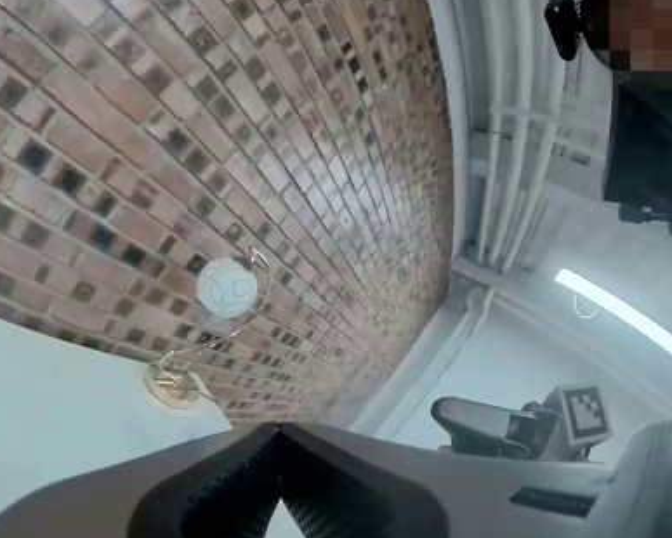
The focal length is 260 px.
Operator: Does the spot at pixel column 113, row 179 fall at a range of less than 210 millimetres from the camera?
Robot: no
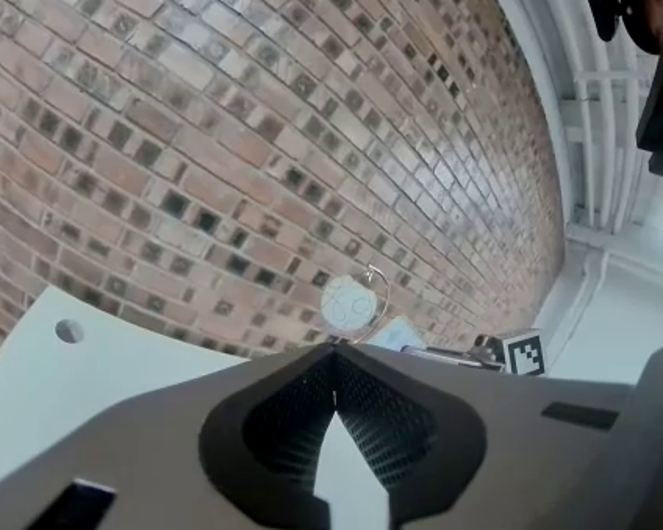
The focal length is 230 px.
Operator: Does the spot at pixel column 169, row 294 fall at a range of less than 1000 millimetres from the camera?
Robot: yes
